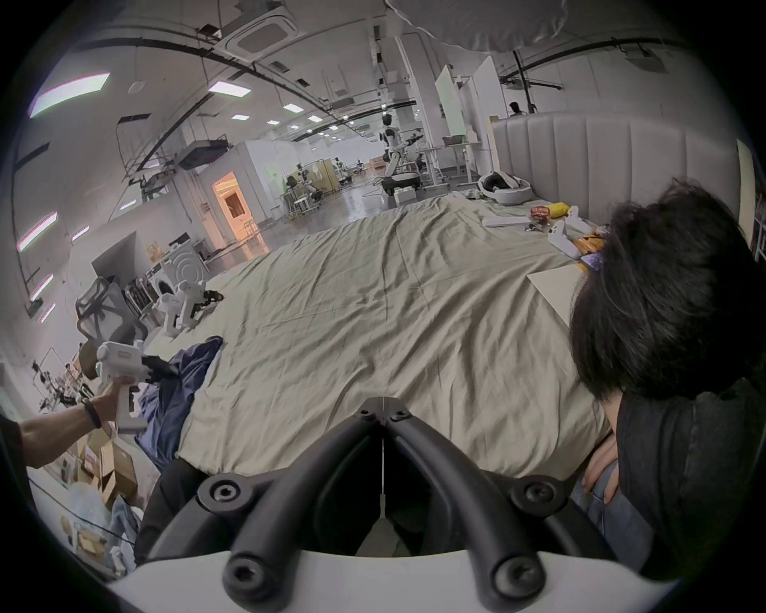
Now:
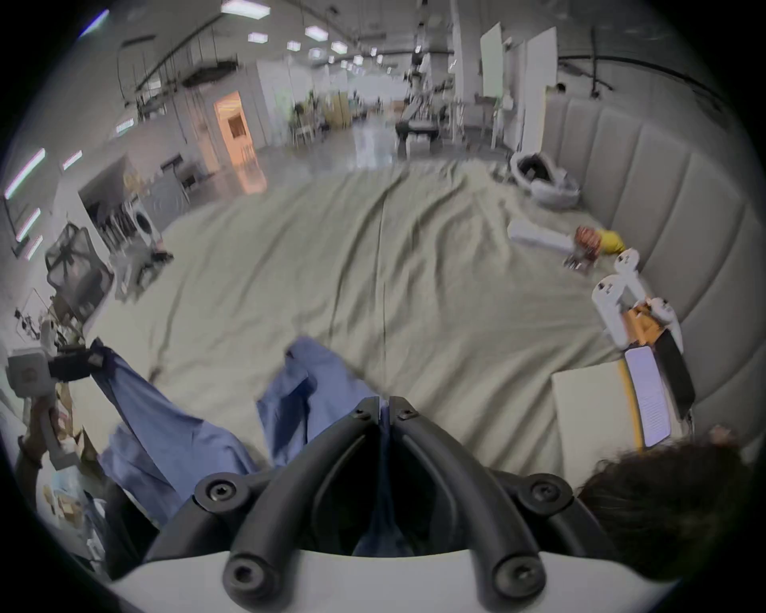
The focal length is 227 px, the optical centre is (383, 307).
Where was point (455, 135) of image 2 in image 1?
[434, 178]
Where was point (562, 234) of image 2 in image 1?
[521, 216]
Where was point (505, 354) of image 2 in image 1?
[494, 274]
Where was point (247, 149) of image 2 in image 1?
[249, 224]
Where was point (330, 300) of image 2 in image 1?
[380, 278]
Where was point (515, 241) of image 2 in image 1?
[489, 227]
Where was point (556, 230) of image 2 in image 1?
[517, 215]
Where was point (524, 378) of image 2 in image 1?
[510, 281]
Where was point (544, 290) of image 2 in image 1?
[512, 245]
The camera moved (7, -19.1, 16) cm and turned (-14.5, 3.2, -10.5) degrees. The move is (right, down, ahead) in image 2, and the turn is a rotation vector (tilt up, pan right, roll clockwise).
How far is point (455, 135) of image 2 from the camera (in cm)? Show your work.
Match in image 1: (434, 178)
Lens distortion: too large to triangulate
Depth ≈ 311.0 cm
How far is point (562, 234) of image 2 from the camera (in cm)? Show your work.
Match in image 1: (521, 216)
Lens distortion: too large to triangulate
Depth ≈ 38.9 cm
